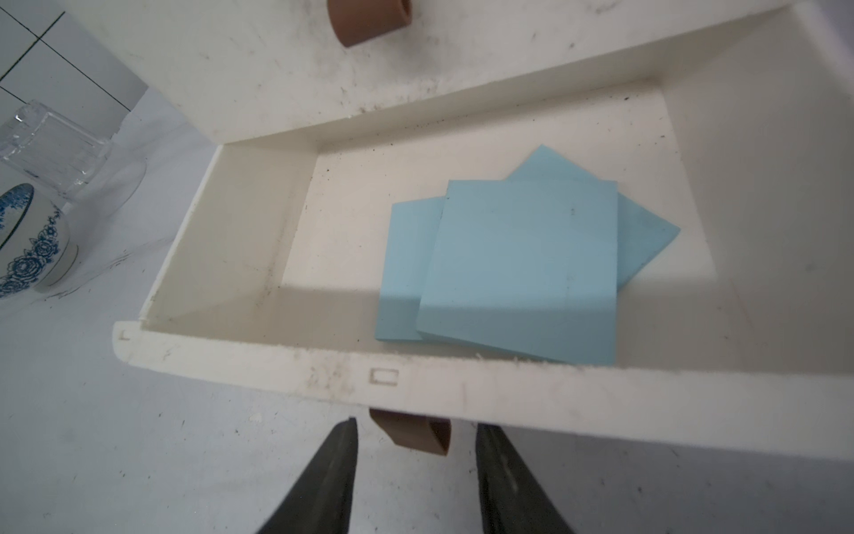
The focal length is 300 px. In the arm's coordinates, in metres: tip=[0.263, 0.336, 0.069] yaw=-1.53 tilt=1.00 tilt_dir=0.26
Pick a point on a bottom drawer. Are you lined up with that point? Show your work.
Bottom drawer: pixel (323, 374)
Going straight down, the gripper lands at: (453, 439)
Gap right in the image ~ -0.022 m
Gap up in the image ~ 0.016 m
Image right, in the arm's axes = (cos(yaw), sin(yaw)) = (cos(-1.53), sin(-1.53)) = (0.041, -0.999)
Image up, in the arm's axes = (-sin(yaw), cos(yaw)) = (0.999, 0.041)
Move = gap right * image right + gap up * image up = -0.022 * (0.041, -0.999) + 0.016 * (0.999, 0.041) = (0.015, 0.023) m
Target = tip + move = (0.263, 0.336) + (0.015, 0.023) = (0.278, 0.359) m
Distance to move = sqrt(0.015**2 + 0.023**2) = 0.027 m
Lined up (within 0.02 m)? 0.027 >= 0.02, so no
